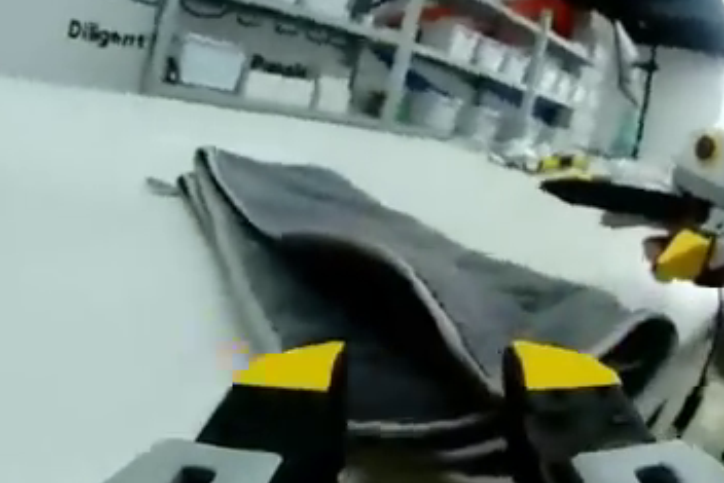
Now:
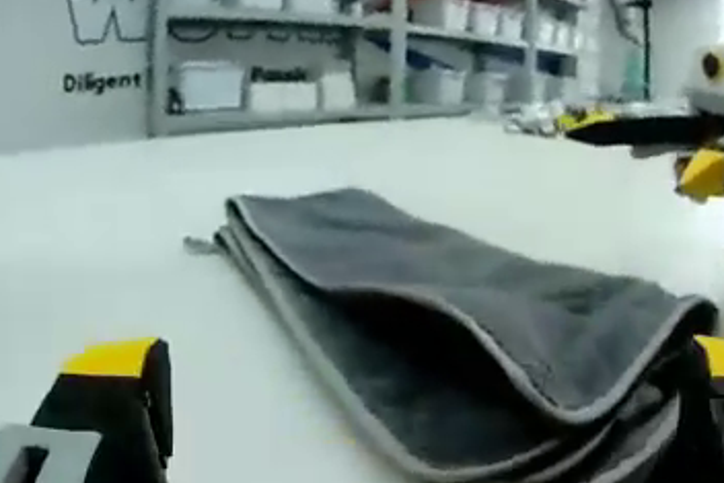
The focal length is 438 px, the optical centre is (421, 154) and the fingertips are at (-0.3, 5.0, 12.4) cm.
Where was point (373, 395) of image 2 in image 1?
[294, 336]
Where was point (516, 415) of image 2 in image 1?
[441, 386]
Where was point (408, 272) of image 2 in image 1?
[361, 240]
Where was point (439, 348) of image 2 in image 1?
[375, 302]
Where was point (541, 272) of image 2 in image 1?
[496, 268]
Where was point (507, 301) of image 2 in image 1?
[454, 272]
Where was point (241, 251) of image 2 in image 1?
[200, 198]
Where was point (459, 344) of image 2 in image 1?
[397, 297]
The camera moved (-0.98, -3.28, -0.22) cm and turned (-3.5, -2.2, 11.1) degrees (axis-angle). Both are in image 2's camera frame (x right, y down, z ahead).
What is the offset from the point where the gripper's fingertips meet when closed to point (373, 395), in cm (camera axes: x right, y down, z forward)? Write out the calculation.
Same point in image 1: (294, 336)
Lens distortion: too large to triangulate
Depth ≈ 16.9 cm
Right of the camera ≈ -2.1 cm
Down from the camera ≈ 10.5 cm
From the fingertips = (right, down, depth) - fingertips = (-2.1, 10.5, 16.9) - (-0.3, 5.0, 12.4) = (-1.8, 5.5, 4.5) cm
If I closed now, would that point be between the fingertips? no
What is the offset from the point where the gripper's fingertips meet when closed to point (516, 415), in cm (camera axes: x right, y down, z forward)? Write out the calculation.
Same point in image 1: (441, 386)
Lens distortion: too large to triangulate
Depth ≈ 14.6 cm
Right of the camera ≈ 3.7 cm
Down from the camera ≈ 10.2 cm
From the fingertips = (right, down, depth) - fingertips = (3.7, 10.2, 14.6) - (-0.3, 5.0, 12.4) = (4.0, 5.2, 2.2) cm
If I closed now, would that point be between the fingertips? no
